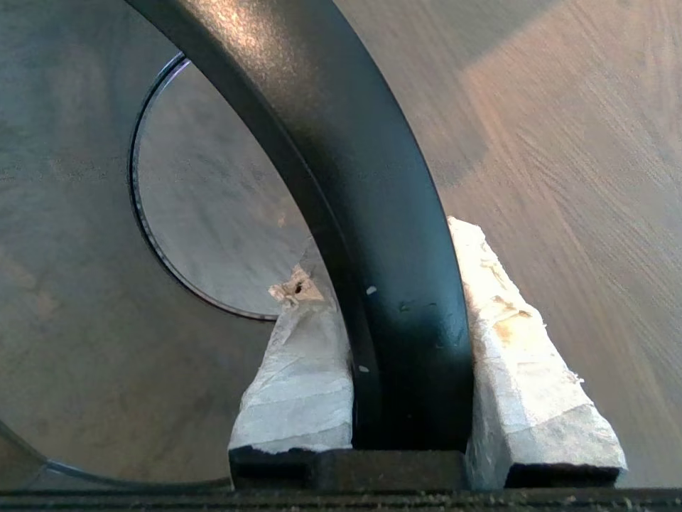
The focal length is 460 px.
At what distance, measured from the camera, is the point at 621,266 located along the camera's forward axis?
545 mm

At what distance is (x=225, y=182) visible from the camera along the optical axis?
0.488 m

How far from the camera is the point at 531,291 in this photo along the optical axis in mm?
532

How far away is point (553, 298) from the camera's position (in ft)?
1.774

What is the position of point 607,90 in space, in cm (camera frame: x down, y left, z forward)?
(-18.2, -29.3, 49.2)

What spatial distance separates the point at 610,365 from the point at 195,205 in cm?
54.6

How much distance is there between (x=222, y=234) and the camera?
0.500m

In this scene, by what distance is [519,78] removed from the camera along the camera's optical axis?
475mm

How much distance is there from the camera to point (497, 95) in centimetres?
47.7

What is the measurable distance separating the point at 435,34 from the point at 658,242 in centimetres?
37.1

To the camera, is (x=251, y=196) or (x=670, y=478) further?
(x=670, y=478)

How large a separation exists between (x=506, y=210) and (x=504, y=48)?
168 millimetres

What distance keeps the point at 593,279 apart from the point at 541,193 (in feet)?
0.439

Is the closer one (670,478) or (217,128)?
(217,128)

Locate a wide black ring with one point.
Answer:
(356, 178)

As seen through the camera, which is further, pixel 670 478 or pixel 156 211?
pixel 670 478

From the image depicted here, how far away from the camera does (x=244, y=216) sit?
0.499 m

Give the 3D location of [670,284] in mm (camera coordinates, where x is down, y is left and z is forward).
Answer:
(37, -420, 563)
